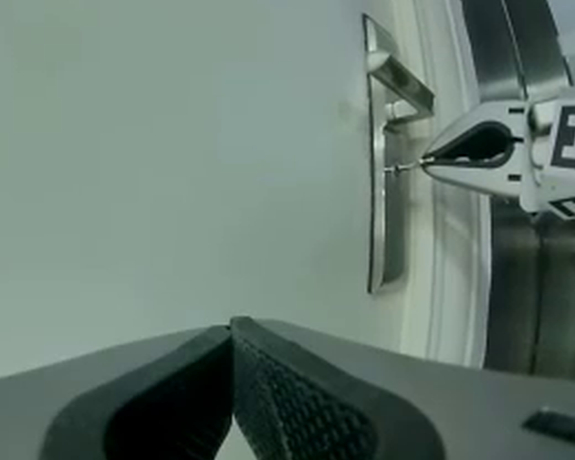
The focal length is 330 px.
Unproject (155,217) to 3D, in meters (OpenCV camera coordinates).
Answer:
(-0.081, -0.006, 0.197)

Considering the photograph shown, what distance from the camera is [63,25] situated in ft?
0.47

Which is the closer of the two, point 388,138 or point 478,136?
point 478,136

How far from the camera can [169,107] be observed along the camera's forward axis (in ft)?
0.65

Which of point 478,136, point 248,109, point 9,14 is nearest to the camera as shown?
point 9,14

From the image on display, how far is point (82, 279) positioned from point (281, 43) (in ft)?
0.83

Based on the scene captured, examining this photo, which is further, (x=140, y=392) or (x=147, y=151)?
(x=147, y=151)

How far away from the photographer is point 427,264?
41.2cm

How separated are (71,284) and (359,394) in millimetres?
159

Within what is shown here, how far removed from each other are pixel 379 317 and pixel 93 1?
0.40m

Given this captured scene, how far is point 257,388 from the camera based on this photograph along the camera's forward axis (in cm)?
10.0

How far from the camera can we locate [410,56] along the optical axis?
0.42 metres

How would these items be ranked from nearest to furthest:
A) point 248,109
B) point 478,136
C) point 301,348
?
point 301,348 → point 248,109 → point 478,136

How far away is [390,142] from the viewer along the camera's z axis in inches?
15.00

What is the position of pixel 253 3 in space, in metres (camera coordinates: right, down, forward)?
(-0.024, -0.196, 0.246)

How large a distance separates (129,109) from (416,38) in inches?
16.76

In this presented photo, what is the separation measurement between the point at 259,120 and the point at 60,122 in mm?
150

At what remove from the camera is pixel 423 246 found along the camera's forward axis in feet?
1.36

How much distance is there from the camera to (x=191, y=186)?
0.21 metres

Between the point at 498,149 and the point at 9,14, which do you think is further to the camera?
the point at 498,149

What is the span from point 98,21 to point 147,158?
0.10m

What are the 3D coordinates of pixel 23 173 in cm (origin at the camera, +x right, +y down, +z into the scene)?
(-13.8, -2.5, 13.9)

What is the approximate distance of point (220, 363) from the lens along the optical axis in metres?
0.10
